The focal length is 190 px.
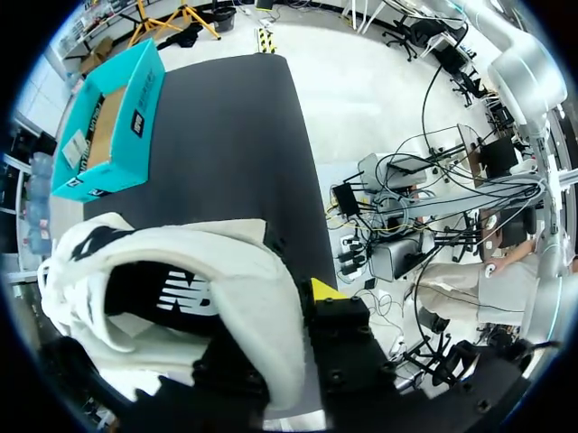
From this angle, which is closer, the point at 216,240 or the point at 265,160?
the point at 216,240

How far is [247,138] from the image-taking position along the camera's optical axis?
1.369 feet

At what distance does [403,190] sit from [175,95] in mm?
1293

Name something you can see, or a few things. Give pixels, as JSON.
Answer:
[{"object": "shoebox", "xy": [99, 135]}, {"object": "shoe", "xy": [181, 288]}]

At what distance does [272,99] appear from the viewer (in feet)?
1.45

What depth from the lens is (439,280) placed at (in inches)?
36.54

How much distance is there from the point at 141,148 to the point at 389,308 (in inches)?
69.09

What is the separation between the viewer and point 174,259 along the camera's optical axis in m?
0.07

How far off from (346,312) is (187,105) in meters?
0.55

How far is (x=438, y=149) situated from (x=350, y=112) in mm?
1151

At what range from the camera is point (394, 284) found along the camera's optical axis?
129.2 cm

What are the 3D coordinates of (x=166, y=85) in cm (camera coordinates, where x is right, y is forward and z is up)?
(-38.7, 38.6, 39.0)

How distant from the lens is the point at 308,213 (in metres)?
0.43

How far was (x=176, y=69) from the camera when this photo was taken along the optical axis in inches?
15.61

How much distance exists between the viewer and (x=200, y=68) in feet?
1.35

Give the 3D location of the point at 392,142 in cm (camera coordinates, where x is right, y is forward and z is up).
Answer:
(87.4, 143.5, 61.2)

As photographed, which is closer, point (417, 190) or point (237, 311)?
point (237, 311)

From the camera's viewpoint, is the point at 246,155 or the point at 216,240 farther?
the point at 246,155
